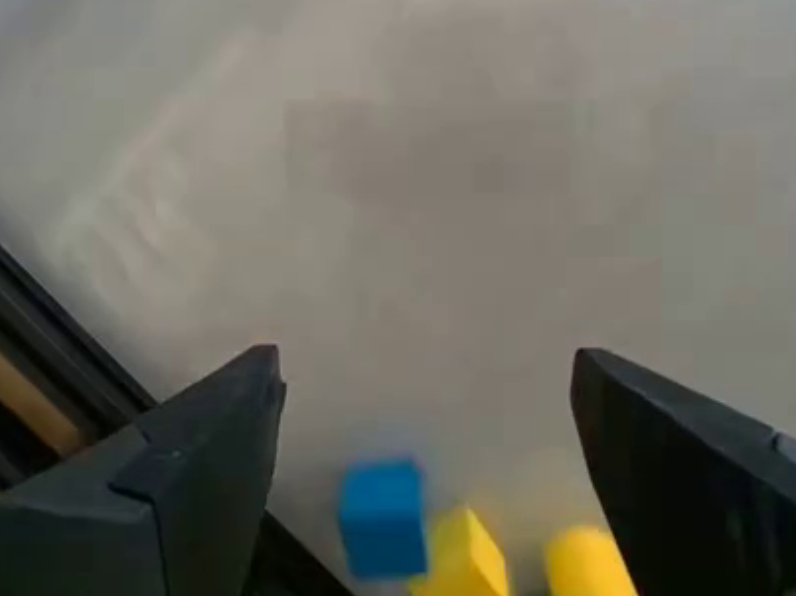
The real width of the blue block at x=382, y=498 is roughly 1.2 in.
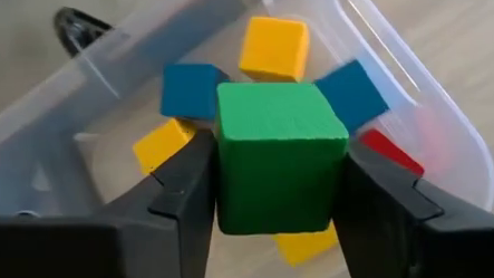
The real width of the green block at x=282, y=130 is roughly 1.1 in.
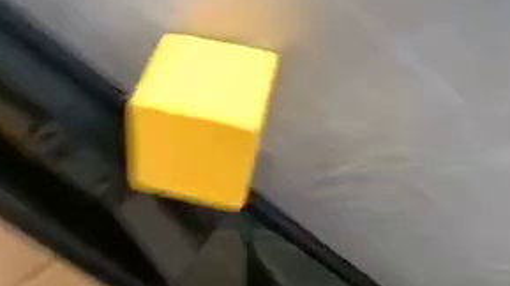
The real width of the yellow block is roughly 1.2 in.
